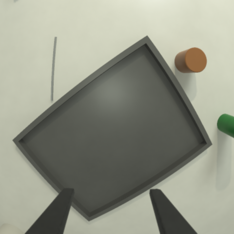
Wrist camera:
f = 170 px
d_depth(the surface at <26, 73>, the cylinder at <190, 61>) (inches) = 1.2
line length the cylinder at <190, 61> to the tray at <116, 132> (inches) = 5.0
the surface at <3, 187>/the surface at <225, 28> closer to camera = surface at <225, 28>
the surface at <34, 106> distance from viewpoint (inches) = 8.6
